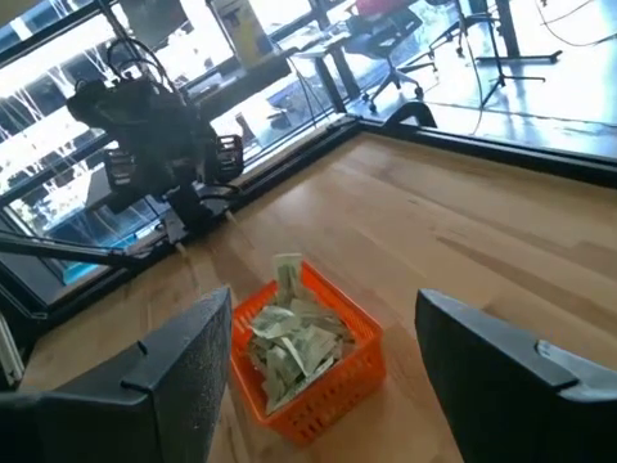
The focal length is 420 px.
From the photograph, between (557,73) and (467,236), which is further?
(557,73)

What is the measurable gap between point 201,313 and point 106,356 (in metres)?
0.559

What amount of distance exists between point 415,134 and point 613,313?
1.430ft

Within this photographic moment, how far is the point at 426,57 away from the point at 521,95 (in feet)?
3.069

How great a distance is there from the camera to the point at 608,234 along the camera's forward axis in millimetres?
363

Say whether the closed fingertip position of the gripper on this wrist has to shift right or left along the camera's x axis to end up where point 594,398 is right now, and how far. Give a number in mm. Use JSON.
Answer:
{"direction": "right", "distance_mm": 33}

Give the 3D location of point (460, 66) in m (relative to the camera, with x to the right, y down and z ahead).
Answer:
(1.294, -1.409, 3.613)

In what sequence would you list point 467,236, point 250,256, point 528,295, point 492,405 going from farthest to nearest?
point 250,256 → point 467,236 → point 528,295 → point 492,405

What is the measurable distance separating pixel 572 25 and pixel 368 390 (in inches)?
152.20

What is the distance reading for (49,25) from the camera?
8.928ft

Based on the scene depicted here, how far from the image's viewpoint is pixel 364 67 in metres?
3.364

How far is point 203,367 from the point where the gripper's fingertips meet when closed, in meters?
0.040

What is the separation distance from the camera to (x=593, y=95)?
2.434m

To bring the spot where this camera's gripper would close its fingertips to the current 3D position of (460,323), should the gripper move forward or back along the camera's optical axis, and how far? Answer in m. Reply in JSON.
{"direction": "back", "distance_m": 0.024}

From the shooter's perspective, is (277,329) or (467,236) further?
(467,236)

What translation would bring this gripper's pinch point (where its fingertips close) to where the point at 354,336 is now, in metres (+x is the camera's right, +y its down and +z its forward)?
(0.033, 0.071, 0.250)

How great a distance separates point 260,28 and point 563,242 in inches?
47.05

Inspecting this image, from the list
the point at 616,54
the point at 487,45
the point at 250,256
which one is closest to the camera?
the point at 250,256

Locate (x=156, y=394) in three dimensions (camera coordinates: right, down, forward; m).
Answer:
(-0.022, 0.024, 0.059)

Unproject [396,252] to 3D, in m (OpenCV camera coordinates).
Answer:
(0.098, 0.024, 0.472)

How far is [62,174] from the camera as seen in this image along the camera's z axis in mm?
2880

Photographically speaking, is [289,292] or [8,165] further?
[8,165]

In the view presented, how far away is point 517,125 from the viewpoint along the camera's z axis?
8.316 feet

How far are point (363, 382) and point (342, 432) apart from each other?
41 millimetres

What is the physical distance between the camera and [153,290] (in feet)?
2.174

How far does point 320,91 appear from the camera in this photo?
308.3 centimetres

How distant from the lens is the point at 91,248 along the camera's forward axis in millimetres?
724
